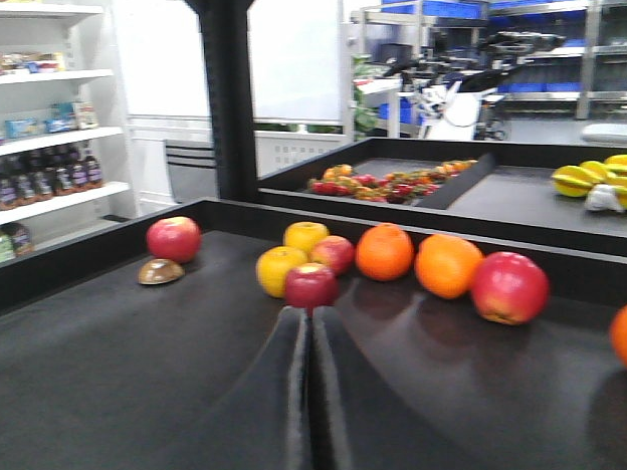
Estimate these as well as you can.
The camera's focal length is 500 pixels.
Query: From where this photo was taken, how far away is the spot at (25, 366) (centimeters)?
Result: 64 centimeters.
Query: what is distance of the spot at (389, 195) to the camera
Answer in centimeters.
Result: 124 centimeters.
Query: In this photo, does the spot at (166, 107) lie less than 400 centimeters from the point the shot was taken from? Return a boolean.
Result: True
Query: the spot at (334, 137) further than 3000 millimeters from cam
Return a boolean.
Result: False
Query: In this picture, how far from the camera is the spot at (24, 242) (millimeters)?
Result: 2398 millimeters.
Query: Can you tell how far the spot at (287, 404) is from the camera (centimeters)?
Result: 8 centimeters.
